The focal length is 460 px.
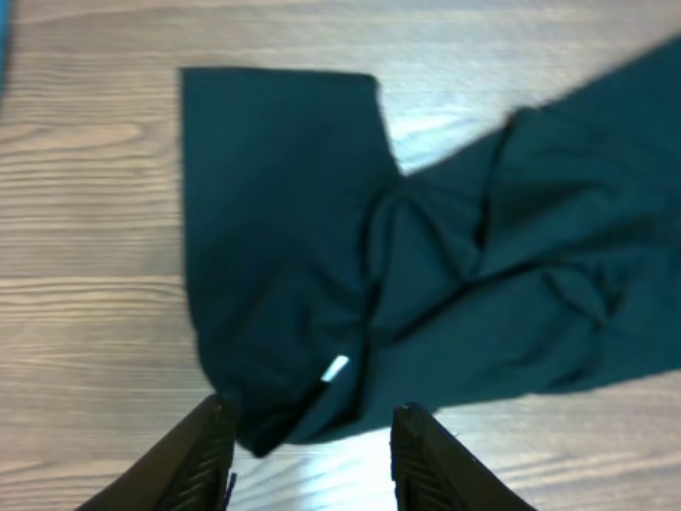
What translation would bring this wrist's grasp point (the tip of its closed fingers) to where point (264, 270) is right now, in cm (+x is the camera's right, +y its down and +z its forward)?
(-5.6, -2.2, 27.6)

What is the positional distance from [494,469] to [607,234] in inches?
8.62

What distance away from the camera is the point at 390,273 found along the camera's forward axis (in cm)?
36.2

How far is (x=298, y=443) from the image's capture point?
35.7 cm

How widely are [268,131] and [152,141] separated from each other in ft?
0.308

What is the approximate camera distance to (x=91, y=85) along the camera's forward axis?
355 mm

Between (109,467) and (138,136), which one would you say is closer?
(138,136)

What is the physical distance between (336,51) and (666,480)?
1.505 feet

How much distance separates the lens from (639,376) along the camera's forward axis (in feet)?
1.278

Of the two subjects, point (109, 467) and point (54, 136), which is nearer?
point (54, 136)

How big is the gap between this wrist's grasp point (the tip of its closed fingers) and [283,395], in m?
0.290

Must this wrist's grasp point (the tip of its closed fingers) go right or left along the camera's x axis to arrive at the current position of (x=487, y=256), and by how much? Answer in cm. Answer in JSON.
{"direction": "right", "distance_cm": 11.7}

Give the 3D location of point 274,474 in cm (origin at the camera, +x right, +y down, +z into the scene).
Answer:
(-5.8, 19.0, 39.6)

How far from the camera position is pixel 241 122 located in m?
0.361

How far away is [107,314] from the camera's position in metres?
0.374

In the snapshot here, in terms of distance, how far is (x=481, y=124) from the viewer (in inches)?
14.60

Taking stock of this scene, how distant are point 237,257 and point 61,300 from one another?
15.4cm

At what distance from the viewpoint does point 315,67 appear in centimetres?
36.1

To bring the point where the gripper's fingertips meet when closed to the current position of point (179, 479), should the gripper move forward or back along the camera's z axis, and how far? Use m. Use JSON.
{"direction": "back", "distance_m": 0.032}

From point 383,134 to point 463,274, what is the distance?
4.97 inches

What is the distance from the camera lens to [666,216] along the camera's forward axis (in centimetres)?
38.4

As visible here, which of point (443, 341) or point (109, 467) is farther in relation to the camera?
point (109, 467)

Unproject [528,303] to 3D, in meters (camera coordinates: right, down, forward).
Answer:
(0.149, 0.038, 0.375)

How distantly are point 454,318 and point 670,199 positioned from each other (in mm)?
205

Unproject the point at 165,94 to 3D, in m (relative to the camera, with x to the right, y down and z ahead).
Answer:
(-0.139, -0.128, 0.358)
